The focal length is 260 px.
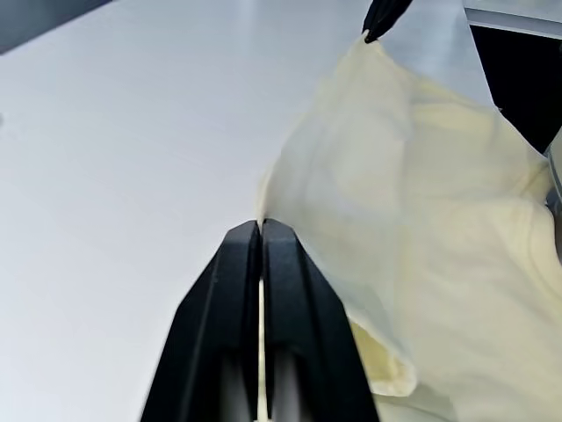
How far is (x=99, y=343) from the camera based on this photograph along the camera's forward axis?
6.56 inches

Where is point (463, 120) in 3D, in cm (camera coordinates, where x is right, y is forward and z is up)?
(19.9, 29.0, 11.2)

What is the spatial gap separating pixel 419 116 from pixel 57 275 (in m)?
0.370

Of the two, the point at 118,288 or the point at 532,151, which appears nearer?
the point at 118,288

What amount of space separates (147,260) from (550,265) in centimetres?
30.2

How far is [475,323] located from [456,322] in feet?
0.040

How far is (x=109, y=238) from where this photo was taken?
218mm

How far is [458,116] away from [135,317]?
1.187 feet

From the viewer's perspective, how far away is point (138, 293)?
187 mm

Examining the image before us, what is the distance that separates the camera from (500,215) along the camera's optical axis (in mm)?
216

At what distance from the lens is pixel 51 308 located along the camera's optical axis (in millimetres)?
180

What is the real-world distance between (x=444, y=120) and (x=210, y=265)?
0.322 metres

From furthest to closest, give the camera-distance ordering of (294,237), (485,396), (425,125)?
(425,125) → (485,396) → (294,237)

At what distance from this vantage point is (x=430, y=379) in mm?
154

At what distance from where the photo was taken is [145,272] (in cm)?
19.8

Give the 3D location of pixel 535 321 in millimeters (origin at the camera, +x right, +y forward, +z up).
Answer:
(168, 173, -65)

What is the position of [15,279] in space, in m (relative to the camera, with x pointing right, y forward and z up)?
(-0.196, 0.194, -0.042)

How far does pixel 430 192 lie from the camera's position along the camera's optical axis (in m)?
0.233

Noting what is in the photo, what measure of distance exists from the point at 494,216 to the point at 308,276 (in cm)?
22.6

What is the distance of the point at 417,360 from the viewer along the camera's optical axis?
0.525 ft

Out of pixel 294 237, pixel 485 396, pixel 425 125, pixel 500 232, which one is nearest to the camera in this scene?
pixel 294 237

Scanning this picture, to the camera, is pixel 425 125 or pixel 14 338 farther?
pixel 425 125
